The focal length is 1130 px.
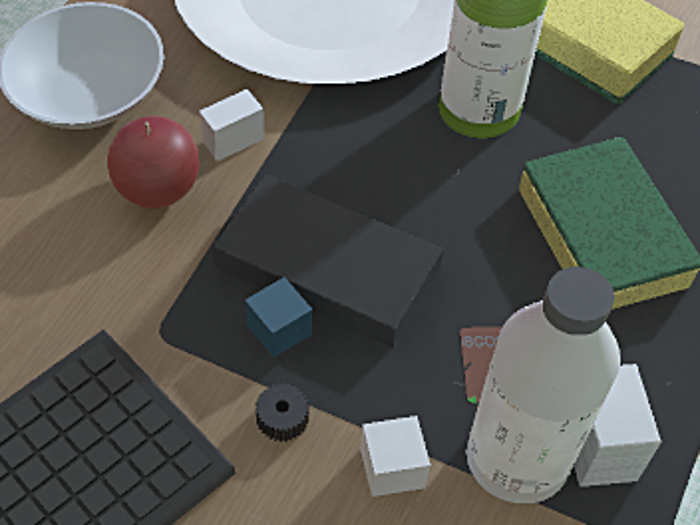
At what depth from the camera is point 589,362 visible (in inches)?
21.99

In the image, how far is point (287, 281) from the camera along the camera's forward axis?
715 mm

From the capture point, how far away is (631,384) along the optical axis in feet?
2.152

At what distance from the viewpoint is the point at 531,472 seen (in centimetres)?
63.2

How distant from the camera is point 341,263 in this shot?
73.2cm

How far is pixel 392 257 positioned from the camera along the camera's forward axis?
2.415ft

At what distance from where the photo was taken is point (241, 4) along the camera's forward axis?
89.5cm

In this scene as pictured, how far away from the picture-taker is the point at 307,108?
84.0 cm

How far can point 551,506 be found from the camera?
66.8 cm
